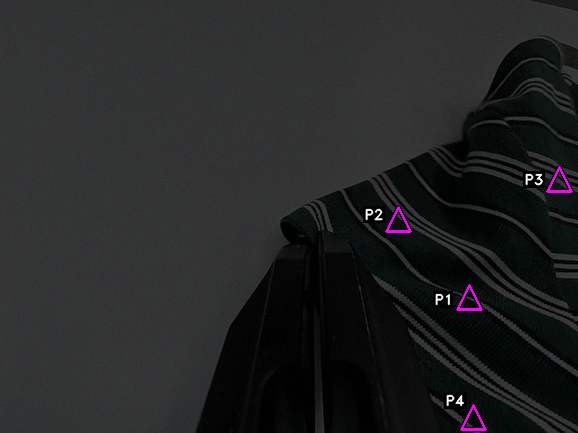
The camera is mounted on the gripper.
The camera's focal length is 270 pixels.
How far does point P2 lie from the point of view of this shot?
112 millimeters
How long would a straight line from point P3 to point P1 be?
100 millimeters
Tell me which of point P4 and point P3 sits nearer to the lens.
point P4
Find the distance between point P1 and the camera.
93 millimeters
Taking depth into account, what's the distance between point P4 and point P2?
67 millimeters
